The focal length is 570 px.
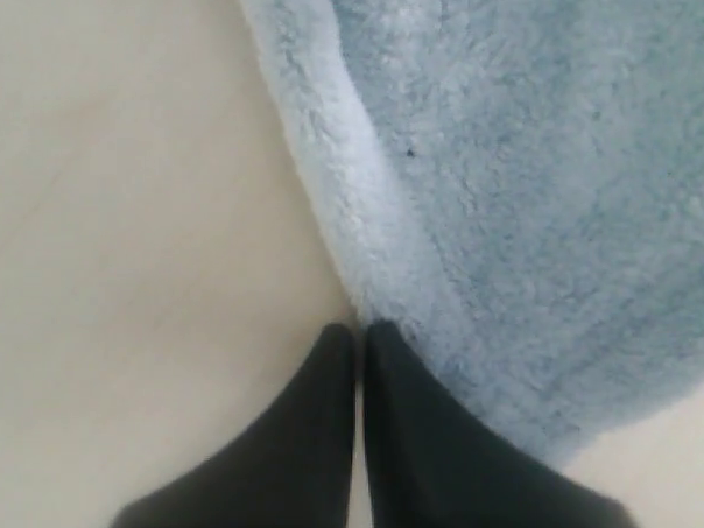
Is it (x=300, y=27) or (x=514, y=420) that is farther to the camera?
(x=514, y=420)

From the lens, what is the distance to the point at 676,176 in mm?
117

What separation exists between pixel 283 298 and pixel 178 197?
29 mm

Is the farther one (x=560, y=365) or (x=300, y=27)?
(x=560, y=365)

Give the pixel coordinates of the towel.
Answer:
[511,198]

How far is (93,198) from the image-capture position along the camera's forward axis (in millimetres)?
103

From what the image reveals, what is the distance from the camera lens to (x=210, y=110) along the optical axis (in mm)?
105

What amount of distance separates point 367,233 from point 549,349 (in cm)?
4.8

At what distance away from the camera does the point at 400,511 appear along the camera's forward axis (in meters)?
0.062

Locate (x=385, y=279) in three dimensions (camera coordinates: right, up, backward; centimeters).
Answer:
(0.7, -0.3, -11.5)

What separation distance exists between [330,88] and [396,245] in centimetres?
3.3

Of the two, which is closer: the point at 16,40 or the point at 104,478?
the point at 16,40

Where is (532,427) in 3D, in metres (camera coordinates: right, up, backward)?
(0.039, -0.035, -0.125)

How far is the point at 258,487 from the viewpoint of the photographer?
6.1cm

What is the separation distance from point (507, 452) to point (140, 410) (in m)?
0.075

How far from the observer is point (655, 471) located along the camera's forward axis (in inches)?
6.15

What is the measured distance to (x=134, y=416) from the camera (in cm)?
11.4

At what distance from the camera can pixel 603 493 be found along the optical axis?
15.3 cm
